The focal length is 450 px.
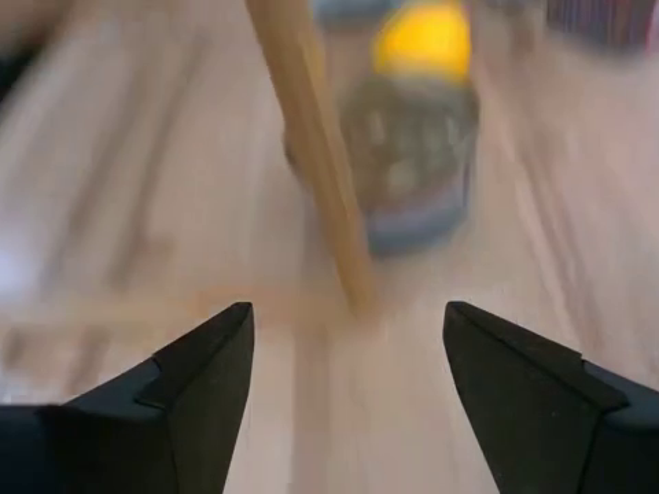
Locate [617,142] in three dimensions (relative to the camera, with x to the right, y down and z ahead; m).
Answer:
(0.144, -0.053, 0.231)

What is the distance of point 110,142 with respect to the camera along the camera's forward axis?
350 millimetres

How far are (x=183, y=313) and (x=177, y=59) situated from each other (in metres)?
0.289

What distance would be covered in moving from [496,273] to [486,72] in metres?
0.154

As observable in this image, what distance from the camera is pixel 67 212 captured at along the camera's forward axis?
0.304 metres

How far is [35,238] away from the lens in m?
0.294

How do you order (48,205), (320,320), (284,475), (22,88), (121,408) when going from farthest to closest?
(22,88)
(48,205)
(320,320)
(284,475)
(121,408)

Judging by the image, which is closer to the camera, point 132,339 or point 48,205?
point 132,339

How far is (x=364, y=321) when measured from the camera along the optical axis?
0.200 m

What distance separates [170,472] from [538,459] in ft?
0.184

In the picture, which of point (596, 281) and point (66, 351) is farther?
point (66, 351)

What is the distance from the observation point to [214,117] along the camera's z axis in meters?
0.333

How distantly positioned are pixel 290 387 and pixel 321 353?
0.066 ft

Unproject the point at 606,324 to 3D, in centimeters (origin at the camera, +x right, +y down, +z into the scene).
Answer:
(10.6, 3.0, 17.7)

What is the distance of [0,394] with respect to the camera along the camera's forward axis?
0.718 ft

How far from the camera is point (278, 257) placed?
234 mm

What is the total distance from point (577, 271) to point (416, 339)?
0.074m

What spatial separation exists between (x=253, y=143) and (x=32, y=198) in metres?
0.181

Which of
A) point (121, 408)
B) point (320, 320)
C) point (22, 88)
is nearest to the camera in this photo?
point (121, 408)

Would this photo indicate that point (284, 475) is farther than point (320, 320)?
No

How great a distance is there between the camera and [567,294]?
0.617 ft

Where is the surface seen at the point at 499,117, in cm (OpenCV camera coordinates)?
(9.7, -7.4, 26.2)

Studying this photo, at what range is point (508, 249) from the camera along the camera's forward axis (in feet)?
0.679
